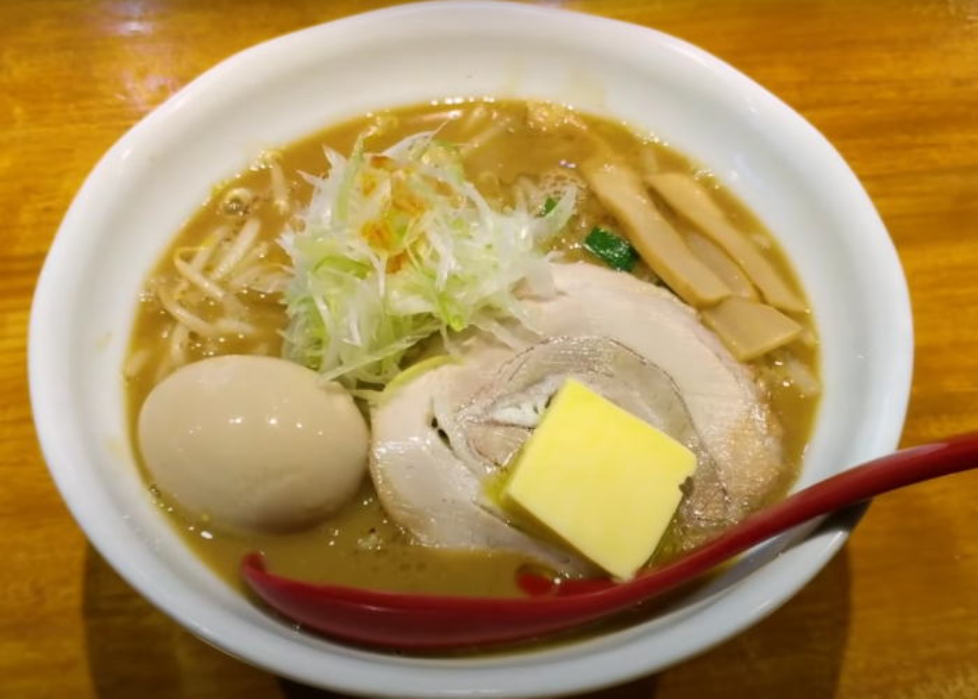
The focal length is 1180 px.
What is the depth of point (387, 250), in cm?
29.0
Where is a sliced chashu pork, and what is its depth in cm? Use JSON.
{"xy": [519, 385], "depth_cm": 29.6}
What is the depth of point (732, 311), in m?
0.31
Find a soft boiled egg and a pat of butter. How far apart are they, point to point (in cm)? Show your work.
Soft boiled egg: pixel (253, 442), depth ≈ 27.0 cm
Pat of butter: pixel (600, 480), depth ≈ 26.3 cm
Gap across the image ≈ 7.9 cm
Depth gap = 27.0 − 26.3 = 0.7 cm
Distance = √(gap across the image² + depth gap²) = √(7.9² + 0.7²) = 7.9 cm
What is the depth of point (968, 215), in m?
0.35
